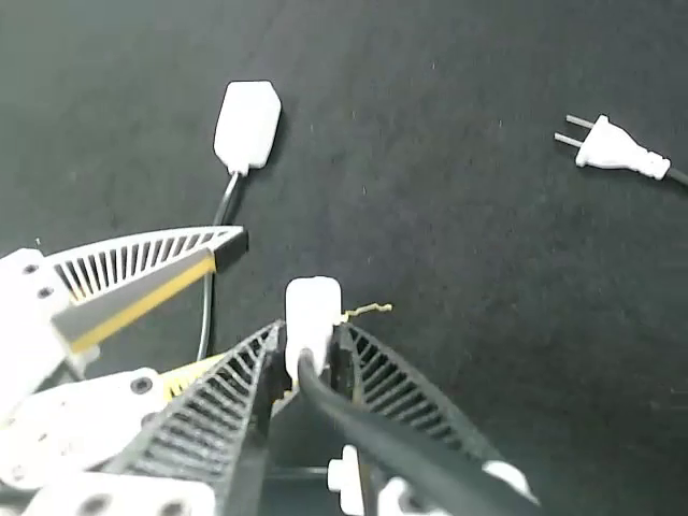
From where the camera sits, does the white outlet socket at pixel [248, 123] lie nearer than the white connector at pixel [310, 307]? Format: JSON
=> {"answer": false}
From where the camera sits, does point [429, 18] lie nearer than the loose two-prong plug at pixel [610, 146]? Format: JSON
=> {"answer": false}
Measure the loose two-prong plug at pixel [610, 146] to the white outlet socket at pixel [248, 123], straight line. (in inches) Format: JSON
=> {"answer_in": 7.4}
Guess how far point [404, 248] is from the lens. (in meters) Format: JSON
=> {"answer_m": 0.247}
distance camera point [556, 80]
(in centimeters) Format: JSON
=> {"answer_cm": 25.3}
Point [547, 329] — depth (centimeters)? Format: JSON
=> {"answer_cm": 21.8}
